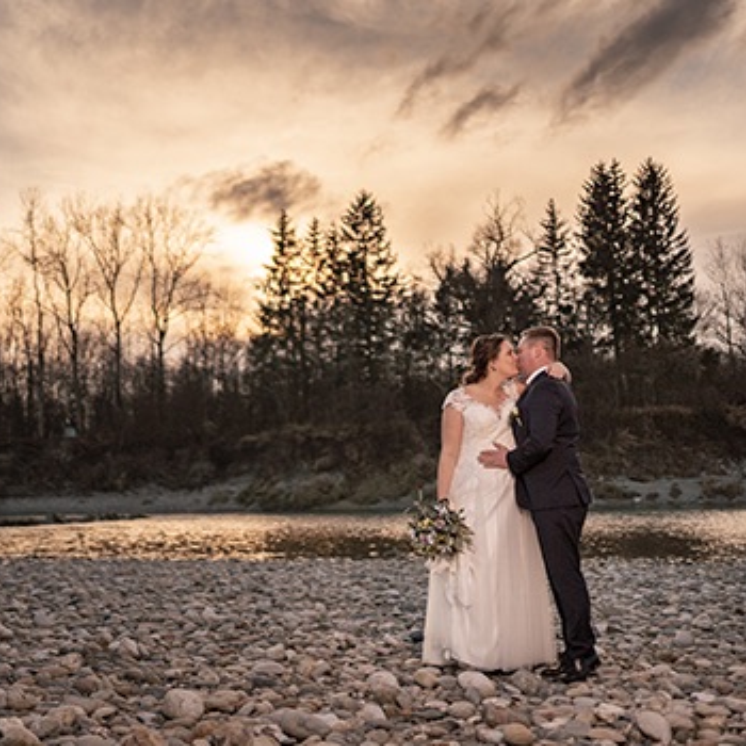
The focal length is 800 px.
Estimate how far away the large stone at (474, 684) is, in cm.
583.2
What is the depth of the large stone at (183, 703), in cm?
527.7
